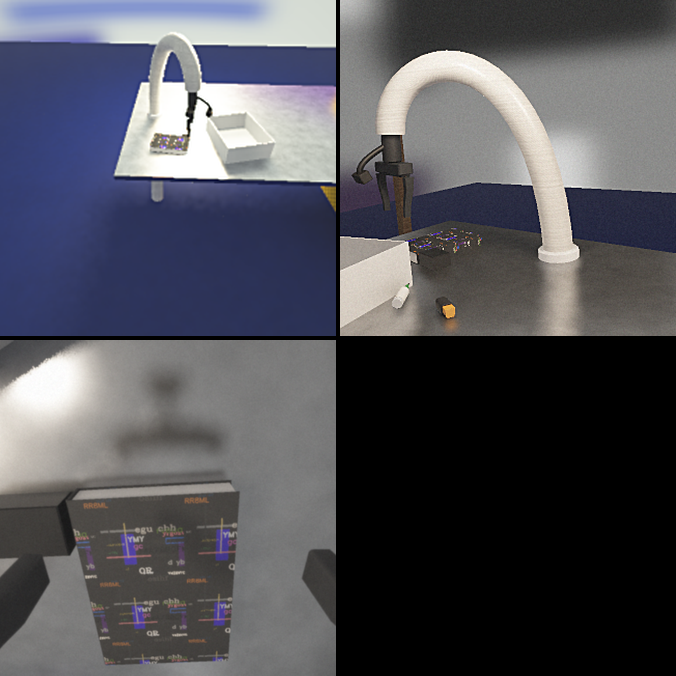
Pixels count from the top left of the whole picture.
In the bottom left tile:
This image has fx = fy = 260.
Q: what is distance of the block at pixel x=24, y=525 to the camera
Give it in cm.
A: Depth: 18.7 centimetres.
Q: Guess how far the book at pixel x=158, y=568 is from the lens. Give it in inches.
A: It's about 8.3 inches away.
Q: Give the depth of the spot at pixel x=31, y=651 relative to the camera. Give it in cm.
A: Estimated at 29.0 centimetres.
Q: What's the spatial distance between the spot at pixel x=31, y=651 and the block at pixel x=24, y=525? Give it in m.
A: Around 0.188 metres.
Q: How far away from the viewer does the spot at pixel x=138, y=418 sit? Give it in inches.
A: Approximately 7.3 inches.
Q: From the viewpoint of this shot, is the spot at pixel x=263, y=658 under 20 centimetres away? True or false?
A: False
